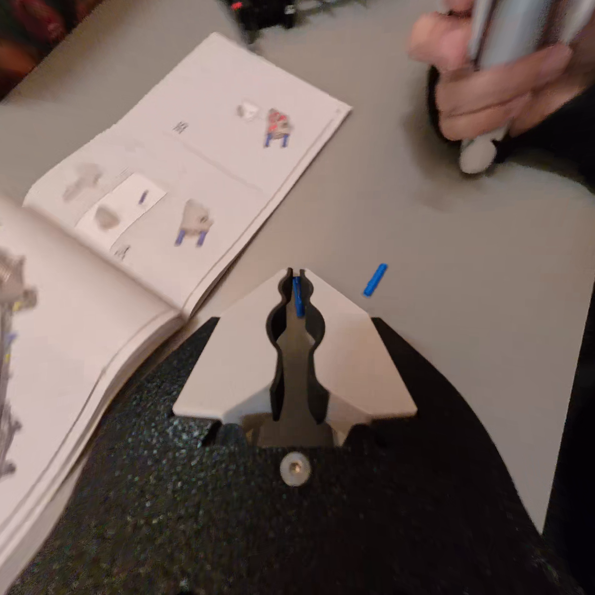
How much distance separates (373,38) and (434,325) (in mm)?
241

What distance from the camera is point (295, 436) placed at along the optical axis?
0.452 ft

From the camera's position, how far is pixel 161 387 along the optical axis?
70 millimetres

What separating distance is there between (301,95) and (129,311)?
194mm

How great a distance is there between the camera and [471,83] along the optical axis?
0.438 feet

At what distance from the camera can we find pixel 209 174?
170mm

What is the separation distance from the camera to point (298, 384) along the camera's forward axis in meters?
0.144

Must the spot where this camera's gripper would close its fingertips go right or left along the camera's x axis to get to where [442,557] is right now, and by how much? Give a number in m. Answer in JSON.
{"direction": "right", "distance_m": 0.023}

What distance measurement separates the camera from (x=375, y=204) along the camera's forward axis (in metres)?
0.174

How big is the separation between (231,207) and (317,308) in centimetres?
10.4

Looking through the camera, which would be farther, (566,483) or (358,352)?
(566,483)

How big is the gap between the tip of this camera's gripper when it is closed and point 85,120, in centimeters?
18.5

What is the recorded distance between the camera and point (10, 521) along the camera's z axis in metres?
0.119

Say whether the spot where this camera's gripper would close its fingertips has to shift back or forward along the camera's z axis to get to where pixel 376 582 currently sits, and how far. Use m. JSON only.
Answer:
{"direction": "back", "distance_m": 0.115}

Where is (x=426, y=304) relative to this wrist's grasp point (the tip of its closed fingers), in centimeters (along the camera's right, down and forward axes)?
(8.3, 1.9, 0.7)

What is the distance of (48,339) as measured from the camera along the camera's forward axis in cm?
11.8

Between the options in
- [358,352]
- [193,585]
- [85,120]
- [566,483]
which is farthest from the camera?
[85,120]

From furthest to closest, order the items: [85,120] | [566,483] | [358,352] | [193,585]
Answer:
[85,120], [566,483], [358,352], [193,585]

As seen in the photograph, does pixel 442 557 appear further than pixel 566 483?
No

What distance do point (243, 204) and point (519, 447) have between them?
0.221 metres

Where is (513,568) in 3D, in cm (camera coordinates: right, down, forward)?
(3.3, 4.2, 3.9)

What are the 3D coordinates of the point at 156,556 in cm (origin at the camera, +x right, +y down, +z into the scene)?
(-2.2, 4.1, 4.0)

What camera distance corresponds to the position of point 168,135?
17.5 cm

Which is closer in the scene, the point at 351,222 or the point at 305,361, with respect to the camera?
the point at 305,361

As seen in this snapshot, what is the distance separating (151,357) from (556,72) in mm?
256

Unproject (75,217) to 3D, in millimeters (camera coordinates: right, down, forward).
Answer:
(-136, -49, 153)

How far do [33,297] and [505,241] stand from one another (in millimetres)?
279
